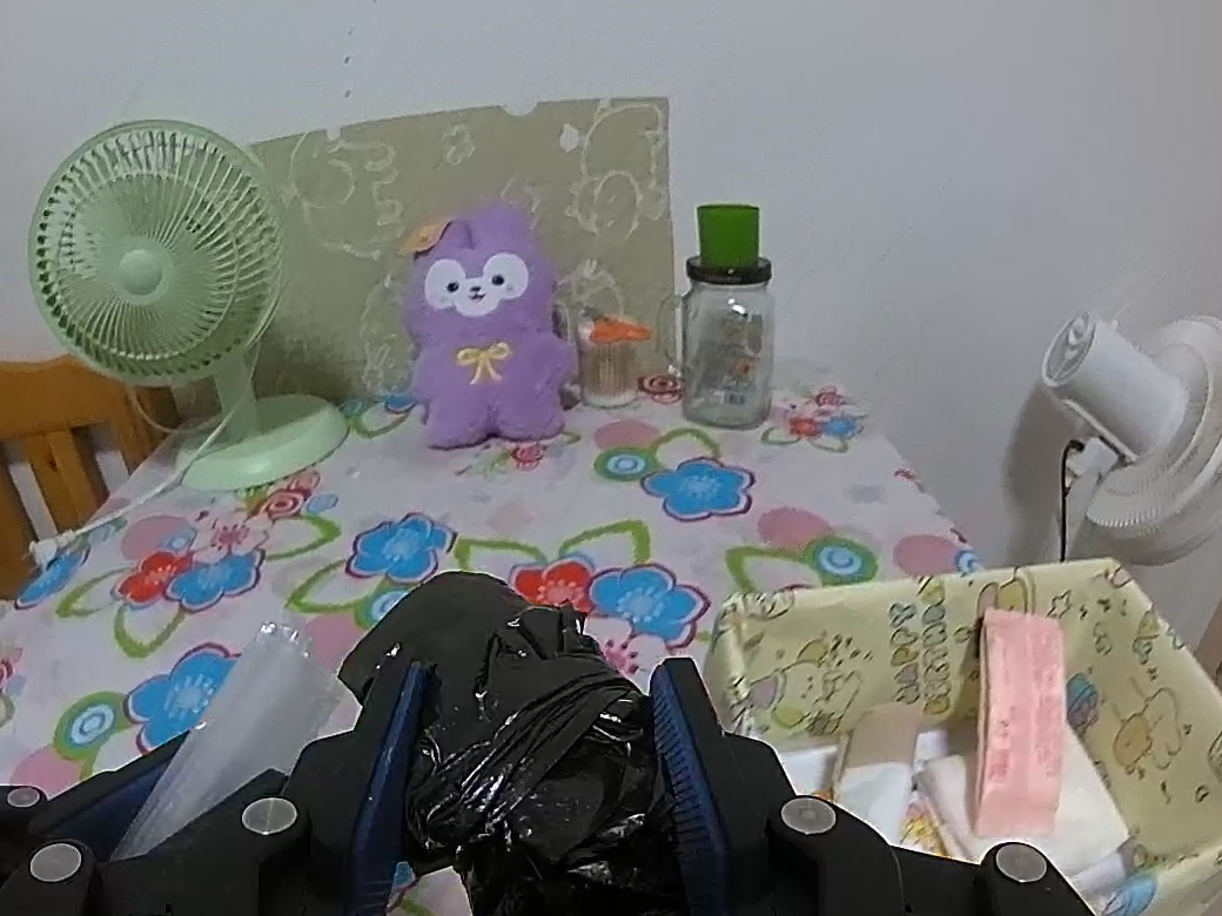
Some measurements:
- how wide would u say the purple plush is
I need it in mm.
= 128
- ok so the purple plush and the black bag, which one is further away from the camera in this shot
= purple plush
